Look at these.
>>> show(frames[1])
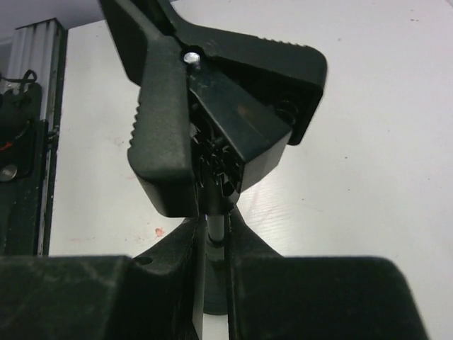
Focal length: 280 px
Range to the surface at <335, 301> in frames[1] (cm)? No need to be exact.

3 cm

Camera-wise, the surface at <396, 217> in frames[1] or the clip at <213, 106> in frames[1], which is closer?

the clip at <213, 106> in frames[1]

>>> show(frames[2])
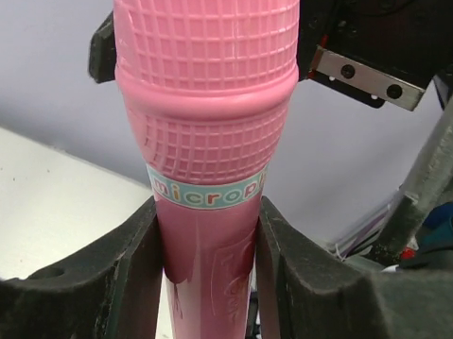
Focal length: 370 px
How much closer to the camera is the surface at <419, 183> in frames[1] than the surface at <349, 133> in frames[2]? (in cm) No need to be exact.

29 cm

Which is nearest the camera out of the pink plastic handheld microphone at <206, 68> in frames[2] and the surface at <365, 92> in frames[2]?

the pink plastic handheld microphone at <206, 68> in frames[2]

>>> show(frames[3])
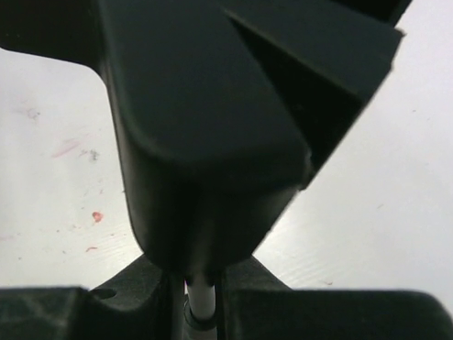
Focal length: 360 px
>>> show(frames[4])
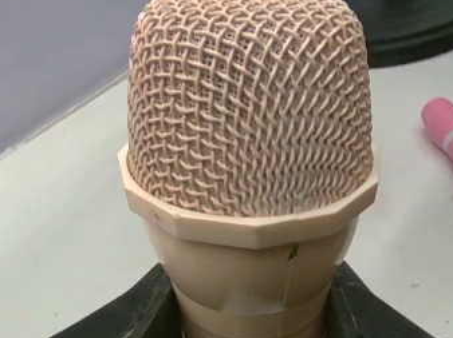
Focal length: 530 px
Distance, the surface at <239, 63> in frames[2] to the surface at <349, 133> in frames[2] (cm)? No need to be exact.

60 cm

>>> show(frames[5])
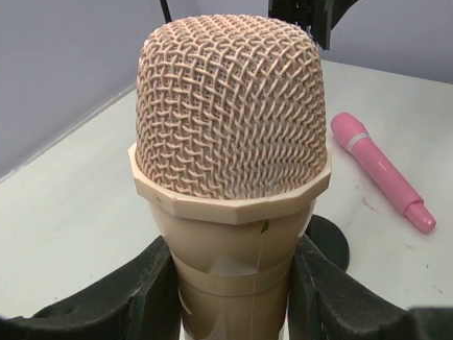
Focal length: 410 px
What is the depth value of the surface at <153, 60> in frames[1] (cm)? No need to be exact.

9 cm

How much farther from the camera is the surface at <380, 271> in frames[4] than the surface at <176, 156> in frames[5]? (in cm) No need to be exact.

39 cm

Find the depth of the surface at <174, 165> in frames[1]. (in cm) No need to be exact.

7 cm

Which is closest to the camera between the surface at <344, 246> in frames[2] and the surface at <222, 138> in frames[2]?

the surface at <222, 138> in frames[2]

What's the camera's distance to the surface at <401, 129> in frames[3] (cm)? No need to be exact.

38 cm

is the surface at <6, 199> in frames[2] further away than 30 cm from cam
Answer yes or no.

yes

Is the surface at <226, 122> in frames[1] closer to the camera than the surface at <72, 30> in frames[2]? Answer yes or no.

yes

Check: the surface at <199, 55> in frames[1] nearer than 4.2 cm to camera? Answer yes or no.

no

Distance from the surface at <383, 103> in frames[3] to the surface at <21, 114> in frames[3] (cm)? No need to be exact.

43 cm

